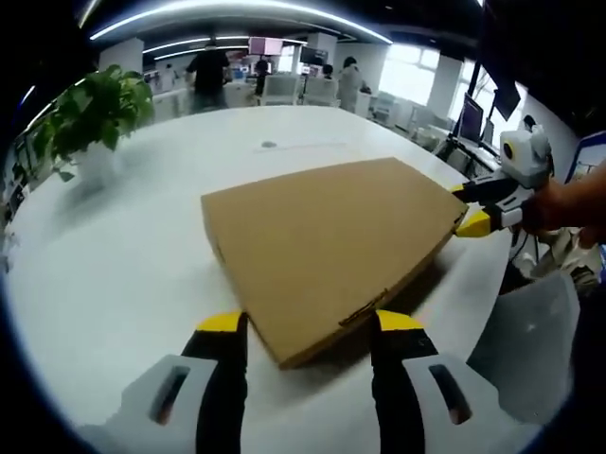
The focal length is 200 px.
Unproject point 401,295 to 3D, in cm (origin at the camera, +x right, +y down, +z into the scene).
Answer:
(11.5, 8.9, 22.4)

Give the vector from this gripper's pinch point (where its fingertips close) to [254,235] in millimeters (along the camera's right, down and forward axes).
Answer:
(-37, -43, 12)

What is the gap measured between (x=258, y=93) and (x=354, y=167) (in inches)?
106.36

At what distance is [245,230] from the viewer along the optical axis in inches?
5.47

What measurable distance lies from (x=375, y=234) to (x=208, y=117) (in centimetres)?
86.5

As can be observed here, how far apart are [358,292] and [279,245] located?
2.35 inches

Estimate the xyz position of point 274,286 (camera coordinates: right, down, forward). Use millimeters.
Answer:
(-21, 35, 111)

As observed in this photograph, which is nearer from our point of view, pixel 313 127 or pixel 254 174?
pixel 254 174

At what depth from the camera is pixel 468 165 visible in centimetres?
141.2

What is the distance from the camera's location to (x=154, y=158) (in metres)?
0.398

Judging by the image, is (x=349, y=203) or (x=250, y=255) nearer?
(x=250, y=255)

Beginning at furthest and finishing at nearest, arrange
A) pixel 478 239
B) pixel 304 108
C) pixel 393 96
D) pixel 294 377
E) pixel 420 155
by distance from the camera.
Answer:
pixel 393 96
pixel 304 108
pixel 420 155
pixel 478 239
pixel 294 377

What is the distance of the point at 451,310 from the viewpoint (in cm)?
20.8

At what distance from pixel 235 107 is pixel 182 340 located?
3.069 metres

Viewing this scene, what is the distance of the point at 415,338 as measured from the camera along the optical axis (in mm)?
74

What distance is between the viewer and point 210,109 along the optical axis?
2151 millimetres

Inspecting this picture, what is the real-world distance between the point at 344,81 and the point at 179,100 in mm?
2870

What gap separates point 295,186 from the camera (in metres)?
0.186

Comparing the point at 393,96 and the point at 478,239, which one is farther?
the point at 393,96

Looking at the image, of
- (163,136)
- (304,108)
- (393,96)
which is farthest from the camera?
(393,96)

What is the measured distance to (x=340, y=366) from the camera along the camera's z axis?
0.157 m

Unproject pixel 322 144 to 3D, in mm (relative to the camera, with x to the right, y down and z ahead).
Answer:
(35, -238, 551)

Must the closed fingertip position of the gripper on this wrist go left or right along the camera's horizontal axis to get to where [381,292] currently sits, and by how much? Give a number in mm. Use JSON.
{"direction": "right", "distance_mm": 47}

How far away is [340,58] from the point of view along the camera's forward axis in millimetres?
4314

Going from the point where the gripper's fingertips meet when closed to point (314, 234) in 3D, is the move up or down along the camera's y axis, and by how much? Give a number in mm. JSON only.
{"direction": "up", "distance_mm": 44}

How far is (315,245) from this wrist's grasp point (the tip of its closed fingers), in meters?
0.040

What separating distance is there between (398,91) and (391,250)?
569.2 centimetres
